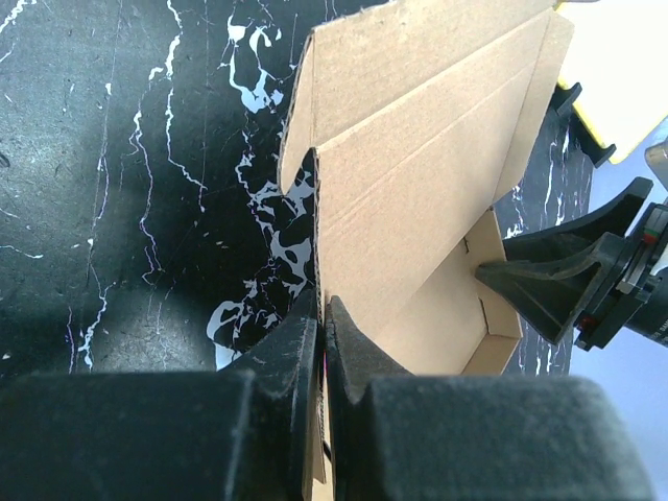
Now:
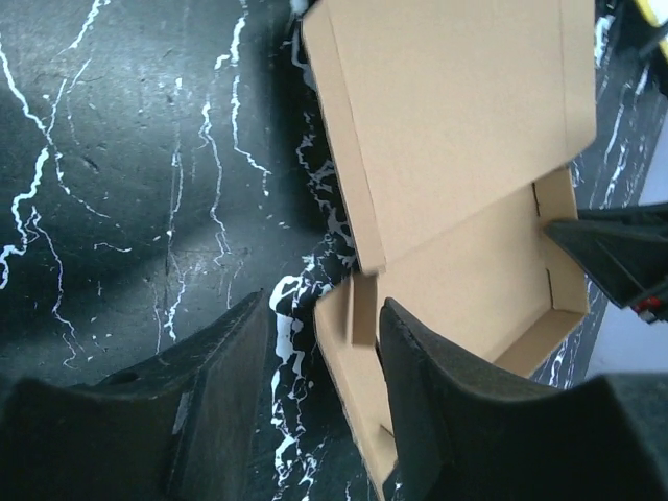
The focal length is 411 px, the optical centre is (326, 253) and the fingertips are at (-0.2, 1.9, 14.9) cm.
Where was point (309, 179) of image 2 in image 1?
[250, 199]
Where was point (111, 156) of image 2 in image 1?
[26, 151]
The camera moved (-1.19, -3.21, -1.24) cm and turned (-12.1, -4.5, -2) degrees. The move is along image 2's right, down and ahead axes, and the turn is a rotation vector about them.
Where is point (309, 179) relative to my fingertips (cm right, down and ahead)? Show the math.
In image 1: (250, 199)
Lens distortion: small
Without the rotation = (250, 199) rotated by (12.1, 4.5, 2) degrees = (284, 106)
Shift in y = 106 - 179 = -73 px
Pixels from centre = 106 - 253 = -147 px
Depth = (focal length · move down - pixels from centre · move ahead) / shift = (411 · (-3.21) - (-147) · (-1.24)) / (-73) = (-1319.31 - 182.28) / (-73) = -1501.59 / (-73) = 20.6 cm
Right of the camera = (x - centre x) · depth / focal length = (309 - 326) · 20.6 / 411 = -0.9 cm
Down from the camera = (y - centre y) · depth / focal length = (179 - 253) · 20.6 / 411 = -3.7 cm
From the fingertips = (right, down, depth) - fingertips = (-0.9, -3.7, 20.6) - (-0.2, 1.9, 14.9) = (-0.7, -5.6, 5.7) cm
Is that point where the fingertips would close? no
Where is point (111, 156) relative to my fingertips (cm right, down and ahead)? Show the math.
In image 1: (26, 151)
Lens distortion: small
Without the rotation = (26, 151) rotated by (12.1, 4.5, 2) degrees = (57, 50)
Shift in y = 50 - 156 = -106 px
Pixels from centre = 50 - 253 = -203 px
Depth = (focal length · move down - pixels from centre · move ahead) / shift = (411 · (-3.21) - (-203) · (-1.24)) / (-106) = (-1319.31 - 251.72) / (-106) = -1571.03 / (-106) = 14.8 cm
Right of the camera = (x - centre x) · depth / focal length = (111 - 326) · 14.8 / 411 = -7.7 cm
Down from the camera = (y - centre y) · depth / focal length = (156 - 253) · 14.8 / 411 = -3.5 cm
From the fingertips = (right, down, depth) - fingertips = (-7.7, -3.5, 14.8) - (-0.2, 1.9, 14.9) = (-7.5, -5.4, -0.1) cm
Is that point where the fingertips would close? no
